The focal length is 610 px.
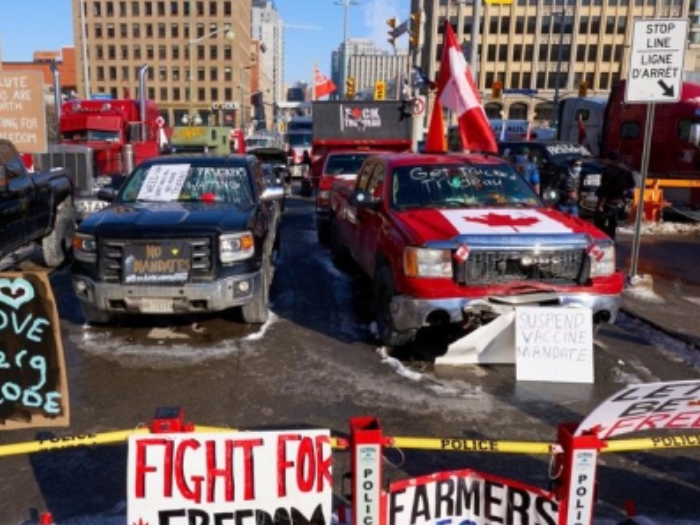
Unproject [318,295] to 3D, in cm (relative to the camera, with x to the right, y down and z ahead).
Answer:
(-44, 40, 787)

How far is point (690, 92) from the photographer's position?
17.8 m

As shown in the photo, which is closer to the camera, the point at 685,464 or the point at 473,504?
the point at 473,504

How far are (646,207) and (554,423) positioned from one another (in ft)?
35.8

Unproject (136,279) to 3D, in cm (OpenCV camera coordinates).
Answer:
(-199, 15, 550)

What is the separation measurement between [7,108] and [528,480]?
512 inches

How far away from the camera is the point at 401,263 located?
5.37 metres

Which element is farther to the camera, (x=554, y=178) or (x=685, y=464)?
(x=554, y=178)

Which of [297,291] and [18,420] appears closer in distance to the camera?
[18,420]

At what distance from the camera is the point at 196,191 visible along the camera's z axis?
6746 mm

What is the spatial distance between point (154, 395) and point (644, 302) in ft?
20.1

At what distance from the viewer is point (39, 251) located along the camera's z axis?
961cm

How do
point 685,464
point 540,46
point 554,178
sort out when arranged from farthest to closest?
point 540,46 → point 554,178 → point 685,464

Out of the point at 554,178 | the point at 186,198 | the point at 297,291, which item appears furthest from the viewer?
the point at 554,178

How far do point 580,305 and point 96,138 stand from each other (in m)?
19.9

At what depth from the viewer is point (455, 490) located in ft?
8.56

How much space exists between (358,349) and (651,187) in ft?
36.1

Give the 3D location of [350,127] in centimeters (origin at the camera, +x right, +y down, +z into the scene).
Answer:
(-7, -390, 1758)

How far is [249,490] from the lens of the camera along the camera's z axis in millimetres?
2445

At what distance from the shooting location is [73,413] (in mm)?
4536

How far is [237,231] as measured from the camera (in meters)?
5.67

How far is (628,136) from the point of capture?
1803 centimetres

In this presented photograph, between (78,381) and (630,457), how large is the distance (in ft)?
13.8
